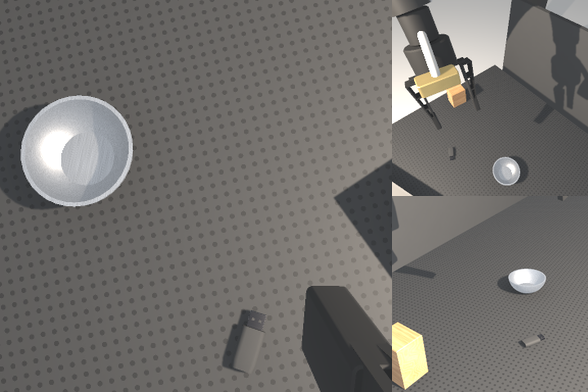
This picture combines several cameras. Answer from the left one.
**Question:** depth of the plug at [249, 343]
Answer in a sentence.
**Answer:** The z-distance from the camera to the plug at [249, 343] is 358 mm.

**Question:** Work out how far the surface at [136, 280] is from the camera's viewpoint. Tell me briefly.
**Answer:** The depth at the surface at [136, 280] is 381 mm.

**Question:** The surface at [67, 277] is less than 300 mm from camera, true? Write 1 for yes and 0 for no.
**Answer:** 0

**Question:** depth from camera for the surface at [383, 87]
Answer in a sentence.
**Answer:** From where the picture was taken, the surface at [383, 87] is about 389 mm away.

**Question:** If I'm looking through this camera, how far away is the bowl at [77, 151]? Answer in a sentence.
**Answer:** From the lens, the bowl at [77, 151] is about 397 mm away.

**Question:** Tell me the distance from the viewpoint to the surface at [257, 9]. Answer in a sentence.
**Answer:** From the viewpoint of this photo, the surface at [257, 9] is 407 mm away.

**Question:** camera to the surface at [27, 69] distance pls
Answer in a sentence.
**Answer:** The z-distance from the camera to the surface at [27, 69] is 415 mm.

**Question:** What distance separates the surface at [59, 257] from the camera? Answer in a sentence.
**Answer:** The distance between the lens and the surface at [59, 257] is 389 mm.

